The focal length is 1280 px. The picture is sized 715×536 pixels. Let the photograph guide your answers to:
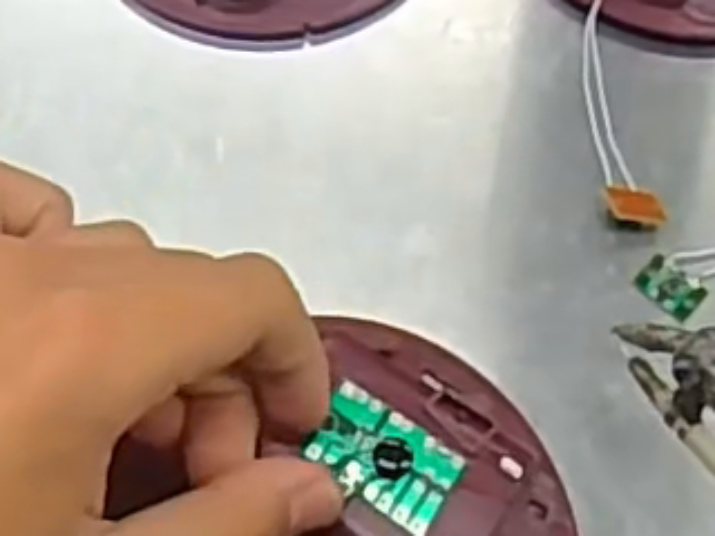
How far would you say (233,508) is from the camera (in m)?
0.273

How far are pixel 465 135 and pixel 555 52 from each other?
0.037 m

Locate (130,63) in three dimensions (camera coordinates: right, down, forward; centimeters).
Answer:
(-6.7, -6.0, 37.0)

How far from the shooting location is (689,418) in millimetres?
280

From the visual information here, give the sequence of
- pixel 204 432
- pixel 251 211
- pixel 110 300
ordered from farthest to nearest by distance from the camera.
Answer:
pixel 251 211 → pixel 204 432 → pixel 110 300

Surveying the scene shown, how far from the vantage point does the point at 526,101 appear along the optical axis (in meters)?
0.367

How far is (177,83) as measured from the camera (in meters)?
0.367

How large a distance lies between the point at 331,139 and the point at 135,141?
0.057 metres

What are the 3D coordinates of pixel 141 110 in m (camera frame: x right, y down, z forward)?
(-0.063, -0.046, 0.365)

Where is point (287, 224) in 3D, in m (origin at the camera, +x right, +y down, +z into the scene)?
(-0.019, -0.012, 0.350)

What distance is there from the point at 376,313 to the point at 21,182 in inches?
4.12

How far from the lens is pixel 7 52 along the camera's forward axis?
37.3 centimetres

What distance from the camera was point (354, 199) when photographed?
35.5 centimetres

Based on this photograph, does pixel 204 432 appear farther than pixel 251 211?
No

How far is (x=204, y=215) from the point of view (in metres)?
0.351

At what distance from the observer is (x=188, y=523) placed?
10.40 inches

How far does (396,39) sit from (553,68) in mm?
46

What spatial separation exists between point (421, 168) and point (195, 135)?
2.56 inches

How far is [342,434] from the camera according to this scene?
312mm

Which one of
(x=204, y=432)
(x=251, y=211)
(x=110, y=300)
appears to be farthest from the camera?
(x=251, y=211)

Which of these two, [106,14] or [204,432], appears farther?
[106,14]

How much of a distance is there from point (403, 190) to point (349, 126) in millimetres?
25
